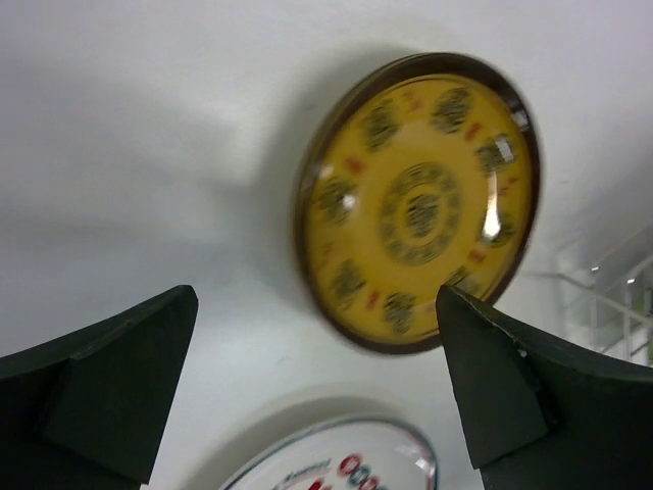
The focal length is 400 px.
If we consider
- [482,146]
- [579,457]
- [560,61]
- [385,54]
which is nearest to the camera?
[579,457]

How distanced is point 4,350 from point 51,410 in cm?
11.4

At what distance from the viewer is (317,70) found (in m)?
0.176

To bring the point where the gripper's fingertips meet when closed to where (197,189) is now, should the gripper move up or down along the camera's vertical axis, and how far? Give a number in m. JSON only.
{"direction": "up", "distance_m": 0.042}

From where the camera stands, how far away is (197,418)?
0.663 feet

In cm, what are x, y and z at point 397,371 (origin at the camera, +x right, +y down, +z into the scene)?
(4.3, 7.7, 25.3)

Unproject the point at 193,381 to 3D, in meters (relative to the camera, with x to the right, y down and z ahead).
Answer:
(-0.067, 0.064, 0.195)

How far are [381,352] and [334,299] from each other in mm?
41

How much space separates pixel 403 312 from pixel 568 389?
14.9 centimetres

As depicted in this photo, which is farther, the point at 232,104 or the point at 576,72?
the point at 576,72

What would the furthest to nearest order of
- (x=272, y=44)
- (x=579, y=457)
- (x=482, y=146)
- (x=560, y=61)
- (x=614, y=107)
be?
(x=614, y=107) > (x=560, y=61) > (x=482, y=146) > (x=272, y=44) > (x=579, y=457)

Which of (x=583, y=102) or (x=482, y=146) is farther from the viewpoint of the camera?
(x=583, y=102)

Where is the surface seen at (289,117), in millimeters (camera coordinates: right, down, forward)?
(-18, -59, 177)

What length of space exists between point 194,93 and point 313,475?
0.221 meters

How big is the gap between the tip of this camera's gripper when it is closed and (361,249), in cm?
5.4

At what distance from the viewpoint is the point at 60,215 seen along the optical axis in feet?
0.496

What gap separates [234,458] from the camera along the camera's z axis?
0.720 feet

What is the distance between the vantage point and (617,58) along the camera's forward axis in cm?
25.5

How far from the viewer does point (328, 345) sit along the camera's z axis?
0.733ft

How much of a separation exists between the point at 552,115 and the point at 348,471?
25.8 cm

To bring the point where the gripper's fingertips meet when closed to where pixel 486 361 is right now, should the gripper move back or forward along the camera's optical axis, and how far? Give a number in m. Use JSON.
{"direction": "back", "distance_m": 0.047}

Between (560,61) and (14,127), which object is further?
(560,61)

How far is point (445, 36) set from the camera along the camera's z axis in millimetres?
198

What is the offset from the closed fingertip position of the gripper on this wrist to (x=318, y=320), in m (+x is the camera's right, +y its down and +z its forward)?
(0.000, 0.021, 0.067)

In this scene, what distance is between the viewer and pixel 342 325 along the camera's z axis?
19.7cm

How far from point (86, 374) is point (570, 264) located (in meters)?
0.318

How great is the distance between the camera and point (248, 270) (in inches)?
7.50
